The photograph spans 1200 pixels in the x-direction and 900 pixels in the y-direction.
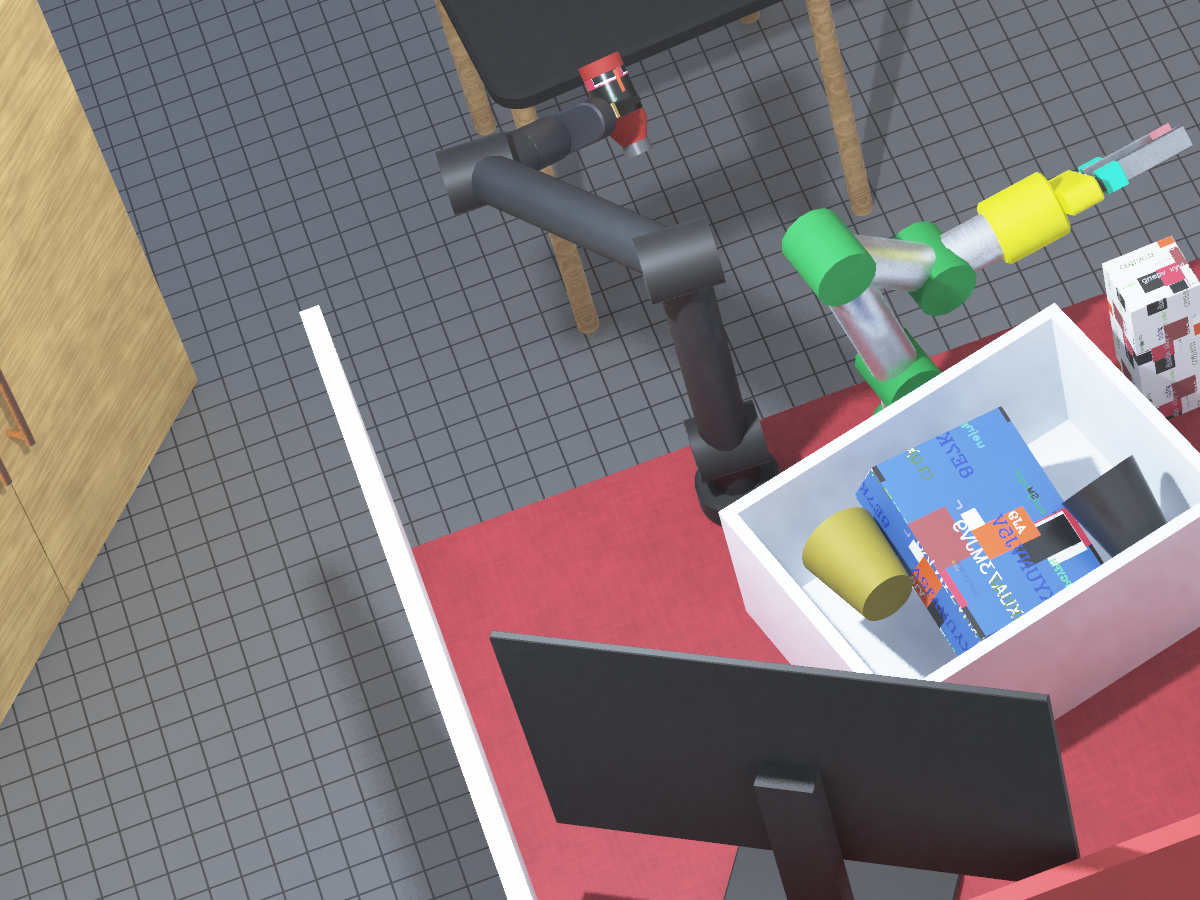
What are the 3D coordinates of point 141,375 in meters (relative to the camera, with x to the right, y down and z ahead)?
(-0.571, -0.093, 5.505)

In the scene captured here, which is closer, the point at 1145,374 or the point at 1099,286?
the point at 1145,374

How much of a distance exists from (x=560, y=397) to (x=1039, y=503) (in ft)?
4.41

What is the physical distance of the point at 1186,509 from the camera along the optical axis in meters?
4.31

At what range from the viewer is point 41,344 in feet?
17.26

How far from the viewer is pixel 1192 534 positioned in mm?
4196

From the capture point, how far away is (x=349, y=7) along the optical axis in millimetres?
5993

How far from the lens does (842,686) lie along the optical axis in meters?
3.84

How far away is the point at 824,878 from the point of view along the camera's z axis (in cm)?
406.8

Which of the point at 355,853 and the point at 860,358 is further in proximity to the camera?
the point at 355,853

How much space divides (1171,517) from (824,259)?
459mm

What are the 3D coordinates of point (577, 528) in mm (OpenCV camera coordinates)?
(-23, 80, 4526)

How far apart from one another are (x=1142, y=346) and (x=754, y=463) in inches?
15.86

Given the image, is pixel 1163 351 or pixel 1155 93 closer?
pixel 1163 351

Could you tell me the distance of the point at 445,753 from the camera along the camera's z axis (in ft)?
17.16

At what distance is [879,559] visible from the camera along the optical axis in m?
4.21

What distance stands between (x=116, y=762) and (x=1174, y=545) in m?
1.61

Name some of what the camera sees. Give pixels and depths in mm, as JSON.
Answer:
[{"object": "cup", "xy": [1117, 508], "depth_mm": 4219}, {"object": "box", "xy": [977, 527], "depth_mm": 4242}]
